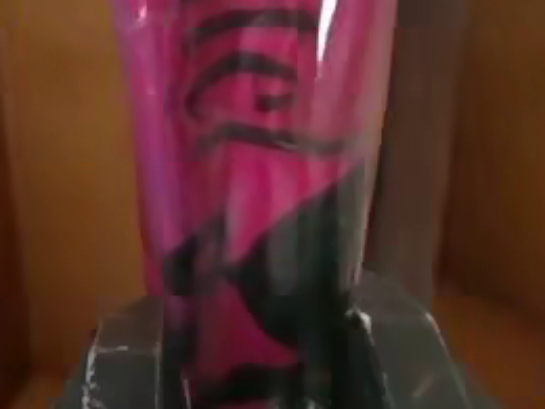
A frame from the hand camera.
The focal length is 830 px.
Quick one: depth of the spot at pixel x=296, y=13?
Answer:
Roughly 2.7 inches.
How far away from the viewer does the spot at pixel x=275, y=97 sit?
Answer:
The depth is 2.8 inches.
From the spot at pixel x=231, y=280, how far is the spot at pixel x=271, y=332?
Answer:
Around 0.3 inches, point to point.
How far is the spot at pixel x=298, y=175 located from the spot at pixel x=275, y=97?
Answer:
approx 0.3 inches
The spot at pixel x=298, y=175 is how far from the camera?
Answer:
It's 2.9 inches away.
